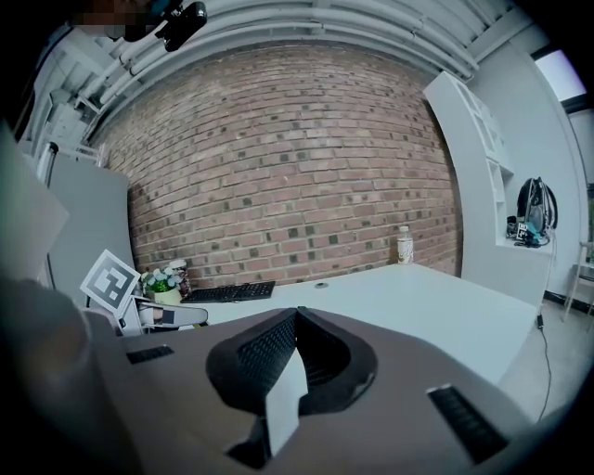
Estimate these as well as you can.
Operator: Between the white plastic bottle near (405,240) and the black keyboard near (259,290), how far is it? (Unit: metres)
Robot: Roughly 0.669 m.
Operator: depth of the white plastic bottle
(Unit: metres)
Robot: Looks like 0.550 m.
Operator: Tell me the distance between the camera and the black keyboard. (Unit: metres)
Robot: Maybe 0.523 m.
